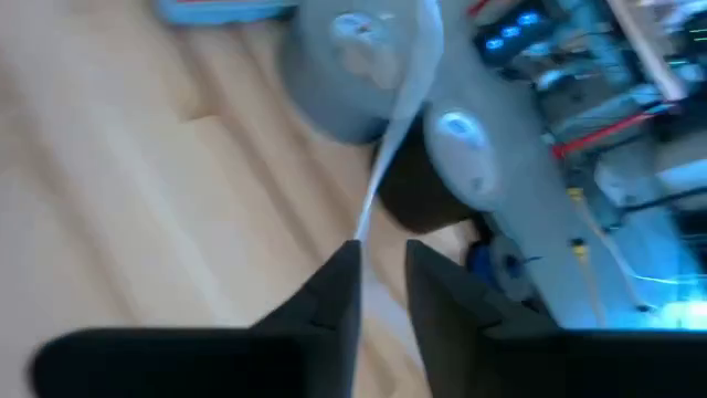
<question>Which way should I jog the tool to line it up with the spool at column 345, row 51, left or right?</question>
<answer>Left.</answer>
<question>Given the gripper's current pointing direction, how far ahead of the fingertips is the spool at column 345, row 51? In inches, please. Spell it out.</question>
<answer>Nine inches.</answer>
